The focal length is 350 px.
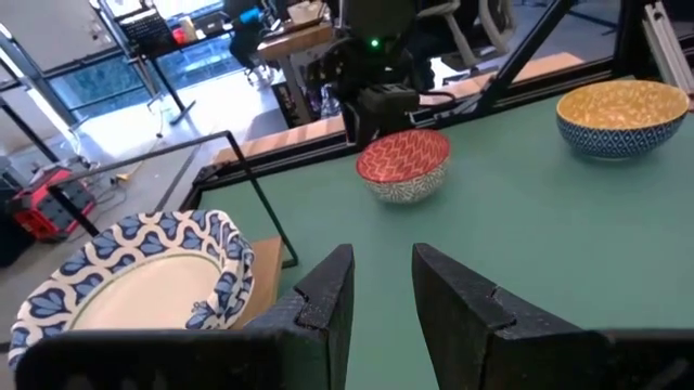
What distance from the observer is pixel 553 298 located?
30.8 centimetres

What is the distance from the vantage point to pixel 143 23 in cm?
358.0

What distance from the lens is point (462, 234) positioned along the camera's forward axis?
0.398 m

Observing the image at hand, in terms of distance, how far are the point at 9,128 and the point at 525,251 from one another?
14.873 ft

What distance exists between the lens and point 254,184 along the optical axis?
36.1 centimetres

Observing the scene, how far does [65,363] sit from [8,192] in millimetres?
3745

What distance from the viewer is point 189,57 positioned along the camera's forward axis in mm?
3916

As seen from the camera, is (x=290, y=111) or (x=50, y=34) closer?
(x=290, y=111)

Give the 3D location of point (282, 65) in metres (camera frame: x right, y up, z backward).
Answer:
(-0.377, 0.742, -1.954)

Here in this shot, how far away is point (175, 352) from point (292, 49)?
2.045 m

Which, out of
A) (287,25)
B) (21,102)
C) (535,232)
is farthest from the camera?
(21,102)

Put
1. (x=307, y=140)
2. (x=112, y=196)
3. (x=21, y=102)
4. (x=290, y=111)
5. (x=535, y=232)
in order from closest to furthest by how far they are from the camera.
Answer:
(x=535, y=232), (x=307, y=140), (x=290, y=111), (x=112, y=196), (x=21, y=102)

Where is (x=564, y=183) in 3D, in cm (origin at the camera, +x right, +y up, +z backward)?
(25.5, 1.8, -41.5)

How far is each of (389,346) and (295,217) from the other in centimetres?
25.6

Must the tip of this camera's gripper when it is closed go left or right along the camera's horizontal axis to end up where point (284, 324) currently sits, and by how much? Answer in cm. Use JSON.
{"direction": "left", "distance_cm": 2.1}

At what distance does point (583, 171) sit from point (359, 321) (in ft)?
1.062

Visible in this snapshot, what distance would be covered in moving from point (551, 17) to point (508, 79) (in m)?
0.102

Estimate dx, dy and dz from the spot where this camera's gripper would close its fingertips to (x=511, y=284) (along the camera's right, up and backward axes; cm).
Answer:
(14.2, -6.2, -22.1)

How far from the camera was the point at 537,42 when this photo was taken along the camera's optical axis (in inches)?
21.49

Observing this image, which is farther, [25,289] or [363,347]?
[25,289]

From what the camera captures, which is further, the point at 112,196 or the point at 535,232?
the point at 112,196

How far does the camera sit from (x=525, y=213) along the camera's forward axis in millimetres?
396

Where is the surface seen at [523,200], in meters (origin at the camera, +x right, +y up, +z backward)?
(0.205, -0.003, -0.414)

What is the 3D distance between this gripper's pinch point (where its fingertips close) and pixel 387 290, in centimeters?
26.9

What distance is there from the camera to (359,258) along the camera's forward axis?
41.5 centimetres

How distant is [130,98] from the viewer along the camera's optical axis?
412.3cm

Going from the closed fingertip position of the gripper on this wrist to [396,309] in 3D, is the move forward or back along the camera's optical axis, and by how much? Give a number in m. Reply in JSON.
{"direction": "forward", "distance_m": 0.236}
